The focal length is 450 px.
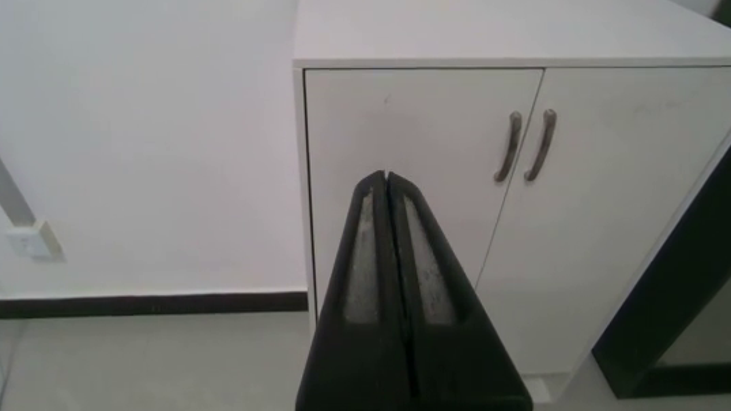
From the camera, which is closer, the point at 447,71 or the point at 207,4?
the point at 447,71

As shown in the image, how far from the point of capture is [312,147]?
452 millimetres

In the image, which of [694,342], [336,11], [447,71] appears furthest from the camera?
[694,342]

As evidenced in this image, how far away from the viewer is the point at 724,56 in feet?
1.447

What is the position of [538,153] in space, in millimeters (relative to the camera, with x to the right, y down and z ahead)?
(188, -57, 493)

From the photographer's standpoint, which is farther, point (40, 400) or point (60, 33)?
point (40, 400)

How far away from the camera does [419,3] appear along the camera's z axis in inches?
21.07

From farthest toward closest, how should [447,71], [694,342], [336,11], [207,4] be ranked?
[694,342] > [207,4] > [336,11] > [447,71]

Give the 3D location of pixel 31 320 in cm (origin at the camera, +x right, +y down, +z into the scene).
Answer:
(-76.8, 26.5, 99.0)

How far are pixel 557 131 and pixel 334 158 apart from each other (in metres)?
0.238

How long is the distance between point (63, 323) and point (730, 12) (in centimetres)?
137.7

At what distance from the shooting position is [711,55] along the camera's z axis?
17.36 inches

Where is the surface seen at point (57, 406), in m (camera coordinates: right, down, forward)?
(-0.620, 0.404, 0.867)

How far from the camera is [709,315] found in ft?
2.443

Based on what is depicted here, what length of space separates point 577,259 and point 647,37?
0.952 feet

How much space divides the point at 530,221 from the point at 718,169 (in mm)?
343

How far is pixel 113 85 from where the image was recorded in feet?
2.193

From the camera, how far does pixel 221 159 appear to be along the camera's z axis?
2.523ft

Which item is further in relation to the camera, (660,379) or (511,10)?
(660,379)

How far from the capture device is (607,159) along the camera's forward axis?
0.511 meters

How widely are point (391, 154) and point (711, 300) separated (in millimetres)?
592

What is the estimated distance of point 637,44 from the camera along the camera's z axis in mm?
457

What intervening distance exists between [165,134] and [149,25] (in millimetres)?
177
